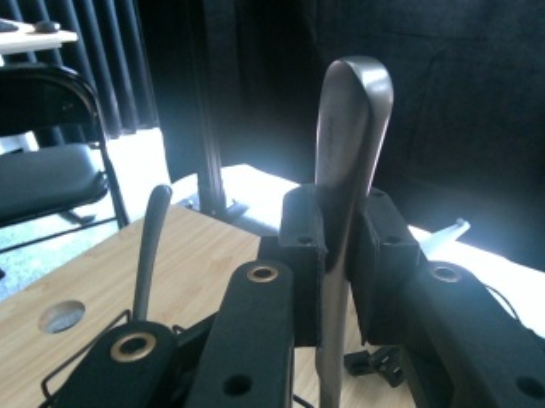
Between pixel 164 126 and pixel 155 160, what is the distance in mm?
818

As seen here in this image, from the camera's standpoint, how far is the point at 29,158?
119.4 centimetres

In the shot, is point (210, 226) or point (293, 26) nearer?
point (210, 226)

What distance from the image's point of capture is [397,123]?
1.162m

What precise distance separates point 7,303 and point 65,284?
0.063 meters

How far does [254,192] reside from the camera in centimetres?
180.0

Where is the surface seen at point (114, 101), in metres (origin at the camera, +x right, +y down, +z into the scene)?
(-0.932, -0.613, 2.260)

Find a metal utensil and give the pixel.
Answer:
[348, 153]

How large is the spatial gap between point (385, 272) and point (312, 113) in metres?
1.337

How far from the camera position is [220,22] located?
1379mm

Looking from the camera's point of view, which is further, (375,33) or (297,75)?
(297,75)

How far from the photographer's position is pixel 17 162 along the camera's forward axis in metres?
1.172

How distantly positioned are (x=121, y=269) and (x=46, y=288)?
9.0 cm

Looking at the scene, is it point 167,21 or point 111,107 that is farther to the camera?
point 111,107

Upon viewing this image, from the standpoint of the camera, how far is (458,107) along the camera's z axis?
1020mm

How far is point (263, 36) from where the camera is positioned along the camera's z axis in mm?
1352

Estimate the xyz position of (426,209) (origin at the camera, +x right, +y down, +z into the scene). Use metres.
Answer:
(0.528, 0.020, 1.231)

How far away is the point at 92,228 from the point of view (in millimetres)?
1660
